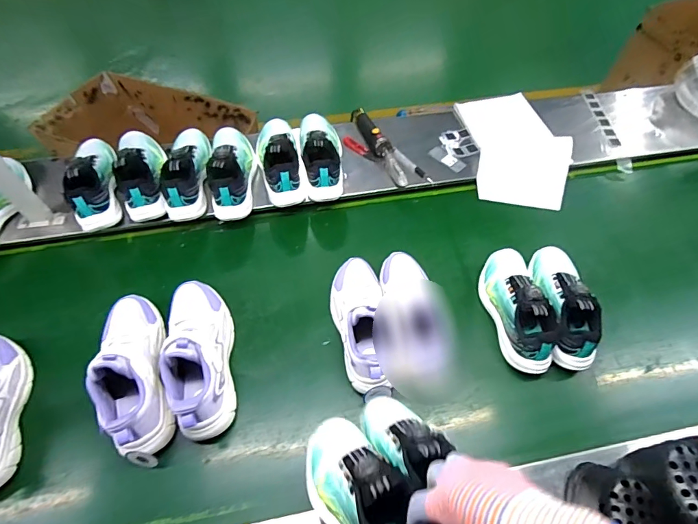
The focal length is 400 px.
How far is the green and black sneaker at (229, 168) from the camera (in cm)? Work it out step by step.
Edge pixels: (232, 127), (232, 221)
True size across the line of sight: about 19.8 cm
Apparent size = 221 - 127 = 94 px
Distance = focal length * true size / apparent size = 400 * 19.8 / 94 = 84.3 cm
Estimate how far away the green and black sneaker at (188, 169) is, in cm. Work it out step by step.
Edge pixels: (188, 128), (183, 221)
True size across the line of sight: about 19.5 cm
Apparent size = sqrt((188 - 183)^2 + (221 - 128)^2) = 93 px
Distance = focal length * true size / apparent size = 400 * 19.5 / 93 = 83.9 cm
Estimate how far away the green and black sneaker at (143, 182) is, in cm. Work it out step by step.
Edge pixels: (139, 131), (138, 222)
True size across the line of sight: about 19.1 cm
Apparent size = sqrt((139 - 138)^2 + (222 - 131)^2) = 91 px
Distance = focal length * true size / apparent size = 400 * 19.1 / 91 = 84.0 cm
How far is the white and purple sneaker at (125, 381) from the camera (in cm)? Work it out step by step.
Edge pixels: (128, 294), (146, 467)
True size across the line of sight: about 27.1 cm
Apparent size = sqrt((146 - 128)^2 + (467 - 294)^2) = 174 px
Distance = focal length * true size / apparent size = 400 * 27.1 / 174 = 62.3 cm
